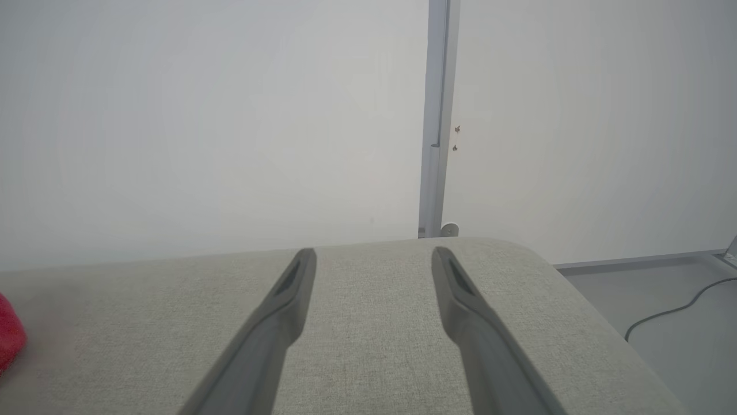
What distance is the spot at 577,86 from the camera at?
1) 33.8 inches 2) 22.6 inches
2
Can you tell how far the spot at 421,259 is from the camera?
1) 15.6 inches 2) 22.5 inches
1
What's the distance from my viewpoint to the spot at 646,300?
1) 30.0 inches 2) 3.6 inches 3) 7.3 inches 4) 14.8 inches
1
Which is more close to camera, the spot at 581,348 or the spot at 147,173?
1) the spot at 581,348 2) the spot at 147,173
1
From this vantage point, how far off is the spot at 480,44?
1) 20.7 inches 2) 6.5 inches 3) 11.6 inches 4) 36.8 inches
1
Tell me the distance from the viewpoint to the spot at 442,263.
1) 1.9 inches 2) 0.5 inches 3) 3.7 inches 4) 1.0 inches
3
